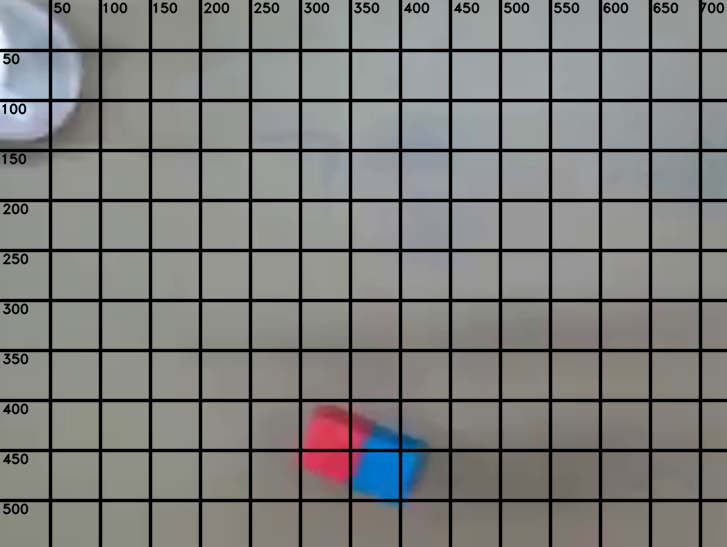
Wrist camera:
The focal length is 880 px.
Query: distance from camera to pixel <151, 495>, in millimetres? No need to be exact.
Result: Its depth is about 590 millimeters.
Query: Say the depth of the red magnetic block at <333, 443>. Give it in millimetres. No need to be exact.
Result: The depth is 537 millimeters.
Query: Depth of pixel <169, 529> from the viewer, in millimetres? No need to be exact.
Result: It's about 591 millimeters away.
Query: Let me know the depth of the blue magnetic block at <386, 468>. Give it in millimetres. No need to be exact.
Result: Roughly 533 millimeters.
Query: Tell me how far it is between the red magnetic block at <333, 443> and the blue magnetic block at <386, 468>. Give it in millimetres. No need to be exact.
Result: roughly 35 millimeters
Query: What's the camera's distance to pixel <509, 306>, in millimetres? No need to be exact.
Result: Depth: 552 millimeters.
